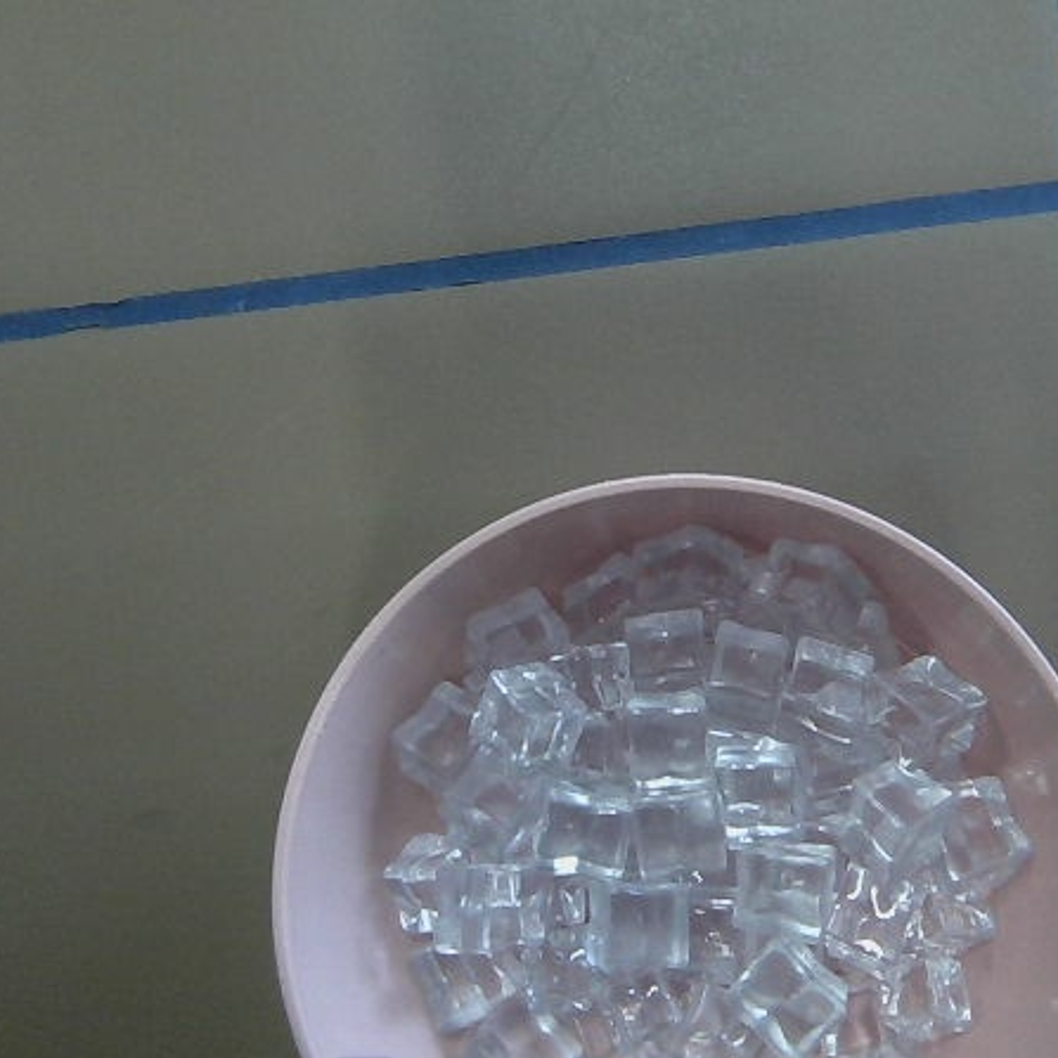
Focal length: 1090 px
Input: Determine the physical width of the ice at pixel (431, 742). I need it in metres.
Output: Around 0.020 m across.
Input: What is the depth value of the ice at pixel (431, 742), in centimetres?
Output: Its depth is about 31.4 cm.
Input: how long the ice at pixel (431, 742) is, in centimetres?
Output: 2.8 cm.
